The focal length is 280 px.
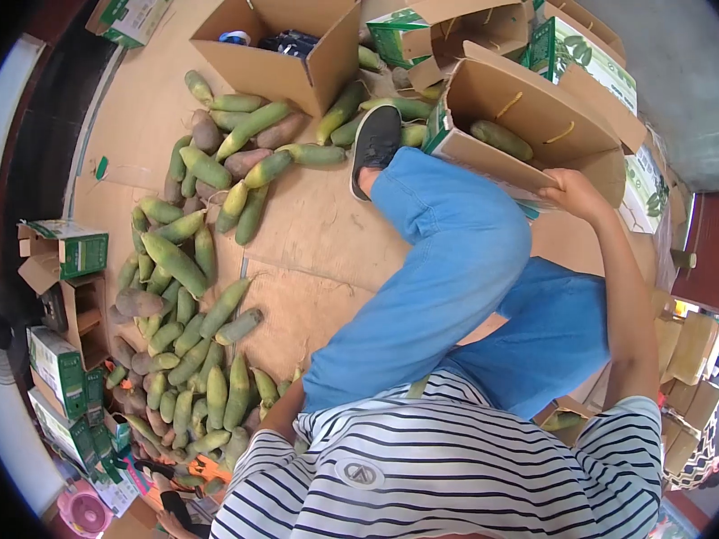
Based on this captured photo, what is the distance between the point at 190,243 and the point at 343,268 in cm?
43.9

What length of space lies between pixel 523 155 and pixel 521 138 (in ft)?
0.12

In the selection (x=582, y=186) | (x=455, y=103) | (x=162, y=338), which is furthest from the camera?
(x=162, y=338)

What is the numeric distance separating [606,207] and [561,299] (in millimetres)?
165

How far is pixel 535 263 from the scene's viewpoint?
20.31 inches

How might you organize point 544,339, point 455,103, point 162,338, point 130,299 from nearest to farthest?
1. point 544,339
2. point 455,103
3. point 130,299
4. point 162,338

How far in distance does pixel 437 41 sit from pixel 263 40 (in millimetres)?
504

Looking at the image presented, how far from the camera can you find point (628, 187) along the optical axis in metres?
0.56

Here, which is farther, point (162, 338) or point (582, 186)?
point (162, 338)

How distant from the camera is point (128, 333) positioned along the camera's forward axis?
76.1 cm

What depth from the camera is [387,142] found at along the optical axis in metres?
0.57

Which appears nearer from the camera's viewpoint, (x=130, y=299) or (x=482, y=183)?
(x=482, y=183)

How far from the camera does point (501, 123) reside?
1.479 ft

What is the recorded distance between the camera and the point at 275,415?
41.4 cm

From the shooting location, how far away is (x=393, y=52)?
0.55 m

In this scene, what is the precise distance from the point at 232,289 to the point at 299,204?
0.29 m

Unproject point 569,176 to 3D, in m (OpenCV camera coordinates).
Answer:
(0.302, -0.135, 0.299)

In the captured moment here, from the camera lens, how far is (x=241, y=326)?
0.69m

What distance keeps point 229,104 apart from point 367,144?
1.435 feet

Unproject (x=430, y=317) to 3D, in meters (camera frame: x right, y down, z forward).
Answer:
(0.077, 0.052, 0.288)

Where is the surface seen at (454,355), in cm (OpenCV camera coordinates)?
(17.3, 15.9, 47.1)

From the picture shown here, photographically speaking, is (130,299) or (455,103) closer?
(455,103)

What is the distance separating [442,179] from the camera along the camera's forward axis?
0.33 meters
